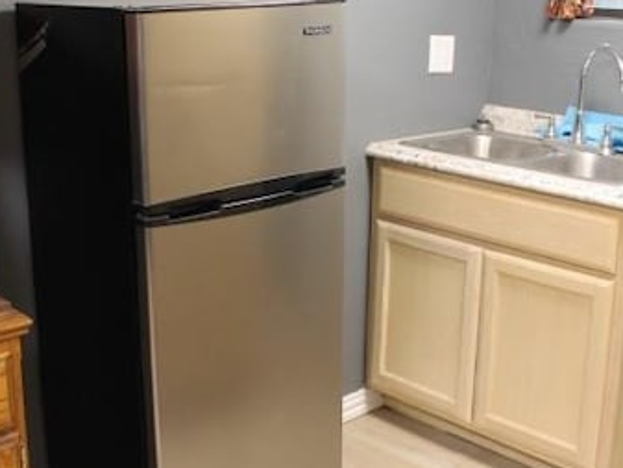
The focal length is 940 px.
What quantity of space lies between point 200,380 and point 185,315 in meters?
0.16

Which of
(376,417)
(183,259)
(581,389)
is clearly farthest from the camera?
(376,417)

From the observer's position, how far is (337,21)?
2.18m

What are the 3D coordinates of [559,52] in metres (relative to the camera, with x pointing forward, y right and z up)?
(3.26, 0.85, 0.62)

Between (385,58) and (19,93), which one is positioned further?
(385,58)

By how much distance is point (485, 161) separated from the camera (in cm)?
287

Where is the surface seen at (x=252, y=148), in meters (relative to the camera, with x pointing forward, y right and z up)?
(2.07, -0.13, 0.19)

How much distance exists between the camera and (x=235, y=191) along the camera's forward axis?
206cm

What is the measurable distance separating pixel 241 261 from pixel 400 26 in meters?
1.35

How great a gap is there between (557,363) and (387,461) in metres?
0.64

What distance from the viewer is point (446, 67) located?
3303 mm

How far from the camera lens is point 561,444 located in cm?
279

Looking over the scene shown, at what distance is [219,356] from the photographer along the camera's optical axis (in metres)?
2.11

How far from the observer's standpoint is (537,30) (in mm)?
3306

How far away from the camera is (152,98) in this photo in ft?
6.15

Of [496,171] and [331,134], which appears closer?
[331,134]

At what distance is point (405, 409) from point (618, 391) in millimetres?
848

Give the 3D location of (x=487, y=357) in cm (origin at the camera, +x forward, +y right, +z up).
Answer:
(292, 54, -38)

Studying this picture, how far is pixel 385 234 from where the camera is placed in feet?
10.3

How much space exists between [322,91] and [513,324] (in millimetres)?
1060

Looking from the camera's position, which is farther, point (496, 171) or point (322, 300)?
point (496, 171)

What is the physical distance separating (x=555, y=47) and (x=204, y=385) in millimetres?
1867

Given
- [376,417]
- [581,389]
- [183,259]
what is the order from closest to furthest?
[183,259], [581,389], [376,417]
